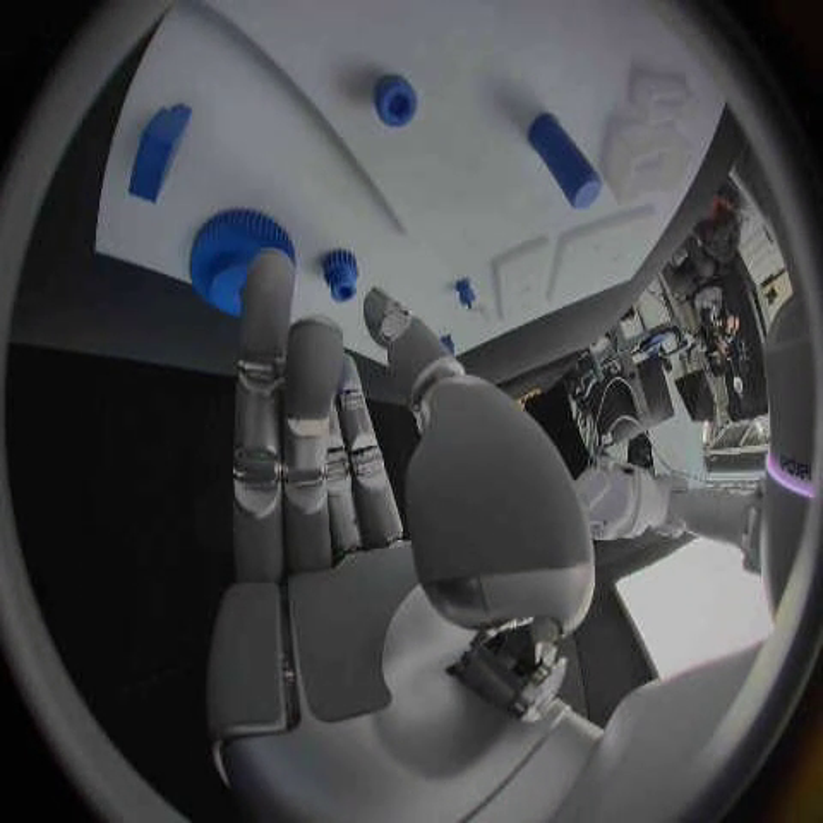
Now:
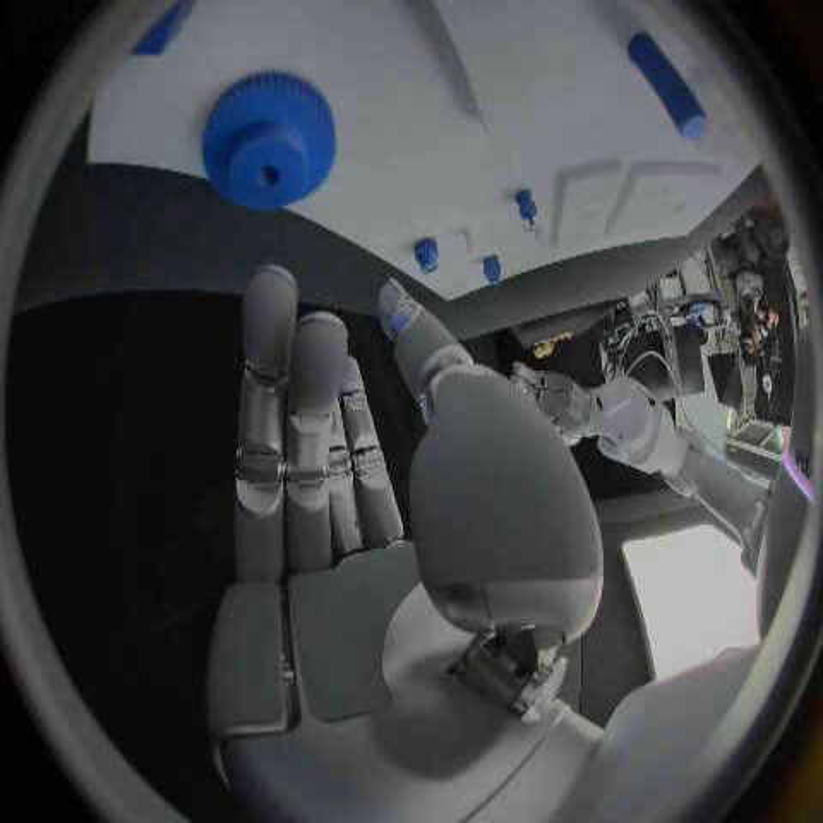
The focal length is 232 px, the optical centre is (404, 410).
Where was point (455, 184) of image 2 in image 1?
[400, 284]
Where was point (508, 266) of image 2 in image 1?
[463, 343]
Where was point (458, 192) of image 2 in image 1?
[404, 291]
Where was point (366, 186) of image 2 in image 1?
[323, 293]
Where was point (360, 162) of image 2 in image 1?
[317, 275]
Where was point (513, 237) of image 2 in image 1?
[462, 319]
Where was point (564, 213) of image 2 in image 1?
[504, 292]
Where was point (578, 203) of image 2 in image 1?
[515, 281]
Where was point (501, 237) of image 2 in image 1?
[451, 321]
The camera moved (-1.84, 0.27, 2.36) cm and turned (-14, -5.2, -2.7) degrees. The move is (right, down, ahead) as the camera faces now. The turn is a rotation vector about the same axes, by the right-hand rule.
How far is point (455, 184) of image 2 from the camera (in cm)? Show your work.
Same point in image 1: (400, 284)
Lens distortion: too large to triangulate
Estimated depth ≈ 12.7 cm
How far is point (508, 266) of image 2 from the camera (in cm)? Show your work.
Same point in image 1: (463, 343)
Lens distortion: too large to triangulate
Estimated depth ≈ 26.0 cm
